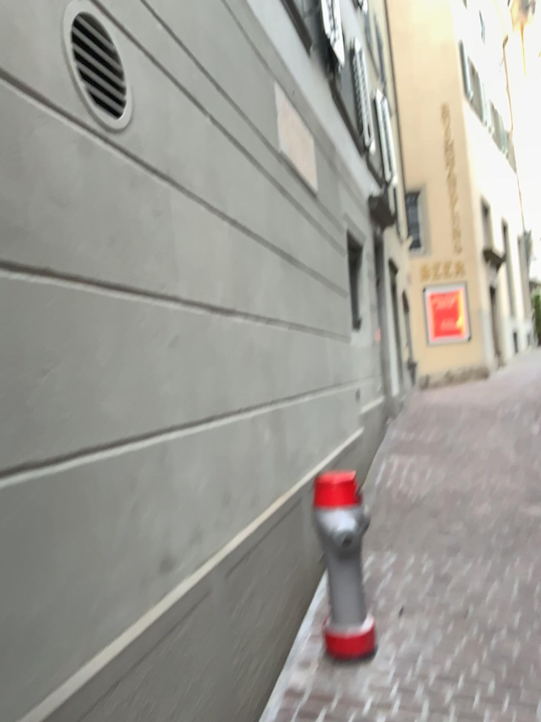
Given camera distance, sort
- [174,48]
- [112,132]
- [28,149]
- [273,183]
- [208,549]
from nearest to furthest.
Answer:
[28,149]
[112,132]
[208,549]
[174,48]
[273,183]

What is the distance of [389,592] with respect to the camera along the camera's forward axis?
3213 mm

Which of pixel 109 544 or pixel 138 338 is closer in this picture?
pixel 109 544

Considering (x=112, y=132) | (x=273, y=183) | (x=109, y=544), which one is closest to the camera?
(x=109, y=544)

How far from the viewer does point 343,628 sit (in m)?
2.60

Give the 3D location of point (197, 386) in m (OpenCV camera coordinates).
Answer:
(-0.26, 0.10, 2.12)

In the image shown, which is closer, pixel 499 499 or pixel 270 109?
pixel 270 109

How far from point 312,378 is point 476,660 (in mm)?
1917

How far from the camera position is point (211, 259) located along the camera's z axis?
241 cm

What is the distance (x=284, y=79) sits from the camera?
4094 millimetres

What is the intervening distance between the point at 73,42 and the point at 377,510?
3.84m

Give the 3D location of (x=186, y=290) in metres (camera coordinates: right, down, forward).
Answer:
(-0.30, -0.24, 2.13)

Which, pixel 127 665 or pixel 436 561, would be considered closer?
pixel 127 665

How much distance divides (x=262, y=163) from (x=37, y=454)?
2.48 meters

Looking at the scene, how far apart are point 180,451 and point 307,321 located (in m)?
2.18

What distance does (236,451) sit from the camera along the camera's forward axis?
2.46 m

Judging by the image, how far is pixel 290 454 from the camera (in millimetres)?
3256

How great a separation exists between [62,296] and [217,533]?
3.60 ft

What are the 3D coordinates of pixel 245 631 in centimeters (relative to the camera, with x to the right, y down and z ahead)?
(-10, 101, 224)

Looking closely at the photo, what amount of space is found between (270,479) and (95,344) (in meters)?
1.54

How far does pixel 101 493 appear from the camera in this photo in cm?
147

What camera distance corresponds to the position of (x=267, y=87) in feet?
11.9

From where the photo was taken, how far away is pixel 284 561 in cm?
284
